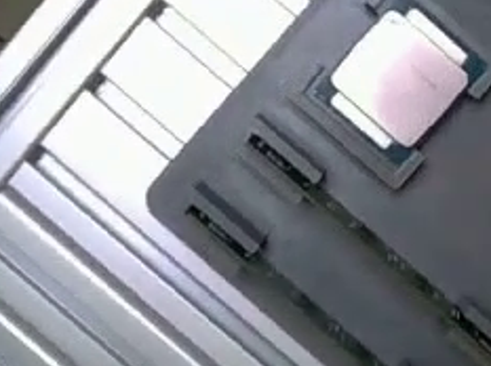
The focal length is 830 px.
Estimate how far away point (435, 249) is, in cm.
33.3
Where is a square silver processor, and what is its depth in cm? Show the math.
Location: (401, 76)
Opposite edges: (359, 44), (442, 115)
Size in the image = sqrt((442 - 359)^2 + (115 - 44)^2) = 109 px
Actual size ≈ 4.2 cm
Distance from the camera = focal length * actual size / size in the image = 830 * 4.2 / 109 = 32.0 cm
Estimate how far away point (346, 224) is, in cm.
33.4
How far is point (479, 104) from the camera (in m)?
0.330
